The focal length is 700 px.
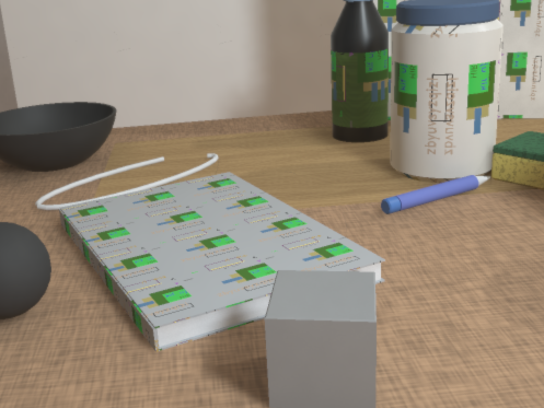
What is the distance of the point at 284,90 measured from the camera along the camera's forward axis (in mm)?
1068

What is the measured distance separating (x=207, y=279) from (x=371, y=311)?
0.420 ft

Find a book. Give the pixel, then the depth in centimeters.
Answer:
(203, 253), 42.6 centimeters

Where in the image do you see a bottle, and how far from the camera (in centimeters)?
[359, 69], 66.6 centimeters

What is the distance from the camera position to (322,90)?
1076mm

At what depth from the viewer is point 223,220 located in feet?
1.56

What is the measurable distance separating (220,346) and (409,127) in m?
0.28

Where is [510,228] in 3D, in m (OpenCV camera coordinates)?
(0.158, 0.016, 0.477)

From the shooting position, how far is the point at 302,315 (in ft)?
0.94

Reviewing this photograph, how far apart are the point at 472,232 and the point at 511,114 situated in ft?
1.04

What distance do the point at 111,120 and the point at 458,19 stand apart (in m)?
0.32

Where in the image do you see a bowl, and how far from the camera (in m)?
(47, 144), 0.611 m

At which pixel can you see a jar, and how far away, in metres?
(444,86), 0.535 metres

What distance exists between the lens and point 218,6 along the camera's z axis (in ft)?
3.33

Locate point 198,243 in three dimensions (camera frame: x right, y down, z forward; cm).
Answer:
(-4.6, 2.5, 44.0)

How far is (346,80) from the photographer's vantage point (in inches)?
26.53

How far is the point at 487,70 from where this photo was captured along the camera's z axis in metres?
0.54

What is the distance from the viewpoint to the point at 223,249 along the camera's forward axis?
1.408ft
